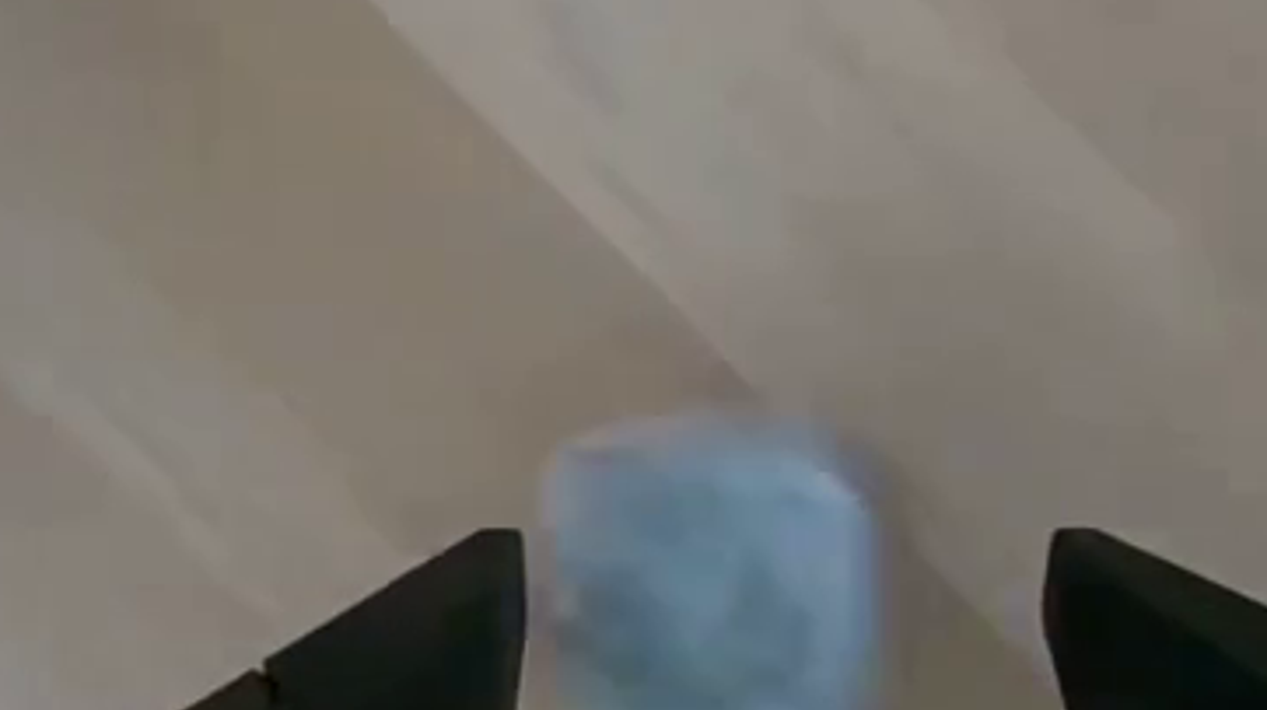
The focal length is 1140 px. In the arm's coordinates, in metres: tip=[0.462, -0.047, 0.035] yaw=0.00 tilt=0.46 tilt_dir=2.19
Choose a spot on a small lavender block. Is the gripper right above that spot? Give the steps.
Small lavender block: pixel (712, 596)
Going straight down, the gripper lands at: (820, 545)
Gap right in the image ≈ -0.011 m
Gap up in the image ≈ -0.005 m
Image right, in the arm's axes = (cos(yaw), sin(yaw)) = (cos(0.00), sin(0.00)) = (1.000, 0.000)
Image up, in the arm's axes = (-sin(yaw), cos(yaw)) = (0.000, 1.000)
Move = gap right × image right + gap up × image up = -0.011 × (1.000, 0.000) + (-0.005) × (0.000, 1.000) = (-0.011, -0.005) m
New position = tip + move = (0.462, -0.047) + (-0.011, -0.005) = (0.451, -0.052) m
Length of the move = √((-0.011)² + (-0.005)²) = 0.012 m
Lined up (within 0.02 m)? 0.012 < 0.02, so yes
